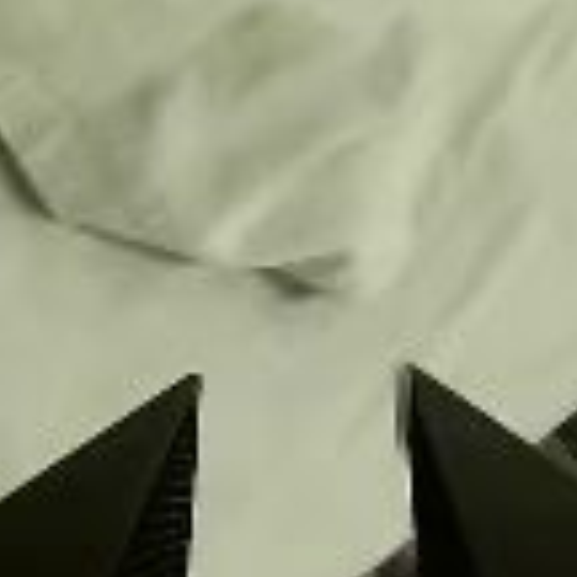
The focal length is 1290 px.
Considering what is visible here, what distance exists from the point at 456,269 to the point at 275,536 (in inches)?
3.85

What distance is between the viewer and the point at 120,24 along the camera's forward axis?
0.870 ft

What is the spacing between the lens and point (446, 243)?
1.271ft

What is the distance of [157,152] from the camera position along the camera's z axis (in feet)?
0.939

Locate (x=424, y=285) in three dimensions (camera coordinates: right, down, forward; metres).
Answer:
(0.041, -0.001, 0.388)

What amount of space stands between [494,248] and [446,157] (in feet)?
0.149

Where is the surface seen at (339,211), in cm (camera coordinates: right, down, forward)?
(1.3, -2.0, 33.7)

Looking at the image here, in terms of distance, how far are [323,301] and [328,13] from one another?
8.7 cm

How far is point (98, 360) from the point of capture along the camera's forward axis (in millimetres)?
304

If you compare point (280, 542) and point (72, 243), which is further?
point (280, 542)

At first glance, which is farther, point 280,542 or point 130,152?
point 280,542

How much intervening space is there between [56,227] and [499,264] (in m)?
0.176

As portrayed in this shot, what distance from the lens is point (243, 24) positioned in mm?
290

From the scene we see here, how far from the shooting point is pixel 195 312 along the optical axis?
0.322 m

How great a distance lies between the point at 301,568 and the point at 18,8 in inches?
8.71

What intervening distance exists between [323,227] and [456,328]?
0.091 metres

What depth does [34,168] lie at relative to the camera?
26.6cm

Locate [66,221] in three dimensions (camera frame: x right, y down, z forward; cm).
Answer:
(-4.8, -1.5, 27.9)

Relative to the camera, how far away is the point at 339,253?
0.344 m

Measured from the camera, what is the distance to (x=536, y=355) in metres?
0.454

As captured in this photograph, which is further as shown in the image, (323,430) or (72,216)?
(323,430)
